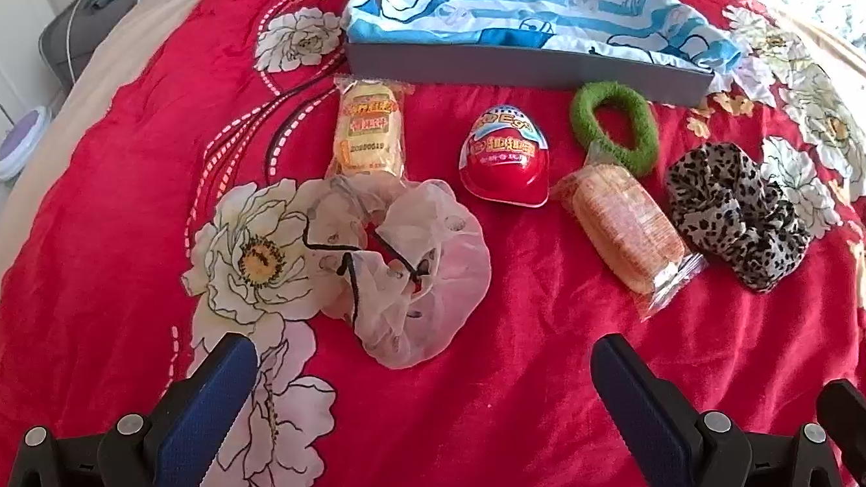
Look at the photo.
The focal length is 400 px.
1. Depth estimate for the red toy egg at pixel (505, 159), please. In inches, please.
Its depth is about 8.5 in.
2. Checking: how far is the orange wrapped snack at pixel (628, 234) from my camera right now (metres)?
Roughly 0.192 m.
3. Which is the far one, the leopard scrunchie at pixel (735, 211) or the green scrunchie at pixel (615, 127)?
Farther: the green scrunchie
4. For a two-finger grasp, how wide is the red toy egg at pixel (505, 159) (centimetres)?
5.2 cm, roughly.
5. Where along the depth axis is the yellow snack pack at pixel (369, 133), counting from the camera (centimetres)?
Looks like 25.0 cm.
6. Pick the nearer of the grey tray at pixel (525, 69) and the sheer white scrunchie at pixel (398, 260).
Pretty sure it's the sheer white scrunchie.
